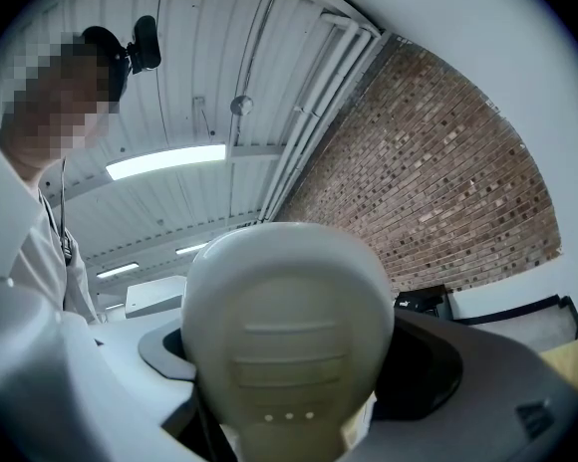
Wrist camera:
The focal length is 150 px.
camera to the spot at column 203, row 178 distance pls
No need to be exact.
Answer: ~81 in
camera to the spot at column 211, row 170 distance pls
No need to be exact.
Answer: ~79 in
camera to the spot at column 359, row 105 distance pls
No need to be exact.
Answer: ~48 in
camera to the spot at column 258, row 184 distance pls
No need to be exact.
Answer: ~108 in
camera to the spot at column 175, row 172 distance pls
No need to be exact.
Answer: ~68 in
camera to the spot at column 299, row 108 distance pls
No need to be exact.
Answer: ~52 in
